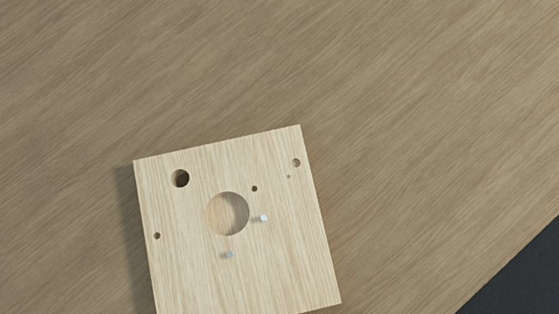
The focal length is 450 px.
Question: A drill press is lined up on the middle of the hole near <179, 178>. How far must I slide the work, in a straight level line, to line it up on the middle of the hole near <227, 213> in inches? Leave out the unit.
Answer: 2.8

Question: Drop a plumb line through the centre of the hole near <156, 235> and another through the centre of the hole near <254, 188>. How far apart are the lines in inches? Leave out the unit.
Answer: 4.9

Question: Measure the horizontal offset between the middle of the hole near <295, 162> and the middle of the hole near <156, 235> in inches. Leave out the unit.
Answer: 7.2

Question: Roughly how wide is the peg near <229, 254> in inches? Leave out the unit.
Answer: 0.3

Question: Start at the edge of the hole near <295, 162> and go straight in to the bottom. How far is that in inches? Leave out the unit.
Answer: 0.2

